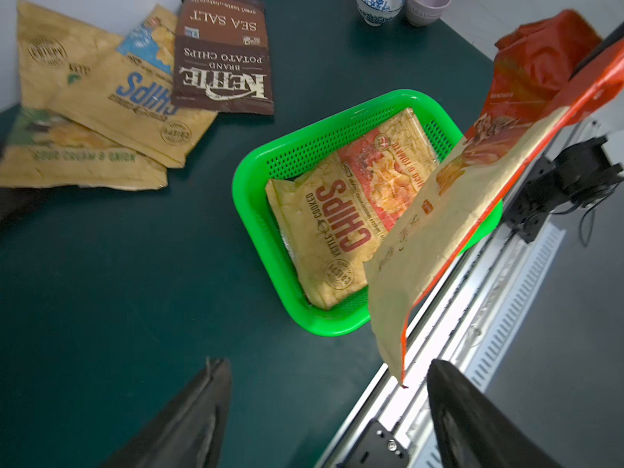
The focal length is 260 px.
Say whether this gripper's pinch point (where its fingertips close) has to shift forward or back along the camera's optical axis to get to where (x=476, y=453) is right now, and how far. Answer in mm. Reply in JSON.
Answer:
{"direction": "back", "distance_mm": 29}

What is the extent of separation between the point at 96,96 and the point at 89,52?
78 millimetres

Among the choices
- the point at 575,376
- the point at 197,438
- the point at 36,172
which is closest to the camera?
the point at 197,438

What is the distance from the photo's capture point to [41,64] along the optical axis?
0.42 metres

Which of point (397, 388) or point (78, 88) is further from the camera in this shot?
point (78, 88)

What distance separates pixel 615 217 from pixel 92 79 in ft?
3.37

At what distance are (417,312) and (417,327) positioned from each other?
2.2 centimetres

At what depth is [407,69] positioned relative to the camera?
56.7cm

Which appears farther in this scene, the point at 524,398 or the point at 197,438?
the point at 524,398

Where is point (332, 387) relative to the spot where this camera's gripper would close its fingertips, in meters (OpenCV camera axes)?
(0.025, 0.163, 0.293)

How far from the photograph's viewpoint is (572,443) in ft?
1.29

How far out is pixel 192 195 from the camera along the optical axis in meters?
0.44

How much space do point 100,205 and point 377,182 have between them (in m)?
0.43

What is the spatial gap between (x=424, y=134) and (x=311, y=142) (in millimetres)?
196

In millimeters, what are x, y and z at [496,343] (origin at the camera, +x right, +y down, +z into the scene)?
(311, 172, 422)

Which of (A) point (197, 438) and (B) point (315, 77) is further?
(B) point (315, 77)

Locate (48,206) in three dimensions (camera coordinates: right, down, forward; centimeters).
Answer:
(-38.8, -3.8, 41.7)

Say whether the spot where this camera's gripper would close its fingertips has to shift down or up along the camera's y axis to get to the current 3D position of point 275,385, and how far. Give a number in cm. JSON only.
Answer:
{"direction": "down", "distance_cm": 15.4}

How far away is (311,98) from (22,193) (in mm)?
473

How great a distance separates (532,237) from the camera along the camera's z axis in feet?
1.55

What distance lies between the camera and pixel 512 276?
45.6 cm

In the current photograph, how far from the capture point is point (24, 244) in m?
0.40

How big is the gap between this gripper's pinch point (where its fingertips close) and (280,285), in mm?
235

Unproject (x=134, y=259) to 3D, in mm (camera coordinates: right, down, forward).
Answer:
(-261, 35, 410)

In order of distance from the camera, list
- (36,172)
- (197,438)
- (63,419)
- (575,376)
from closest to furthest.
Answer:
(197,438), (63,419), (36,172), (575,376)

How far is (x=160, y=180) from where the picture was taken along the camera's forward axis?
43.4cm

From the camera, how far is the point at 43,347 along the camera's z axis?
37.3cm
